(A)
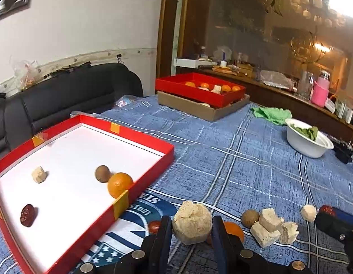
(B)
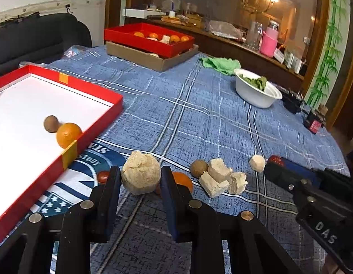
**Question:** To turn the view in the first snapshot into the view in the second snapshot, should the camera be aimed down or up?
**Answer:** down

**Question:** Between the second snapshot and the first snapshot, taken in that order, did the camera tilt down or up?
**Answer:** up

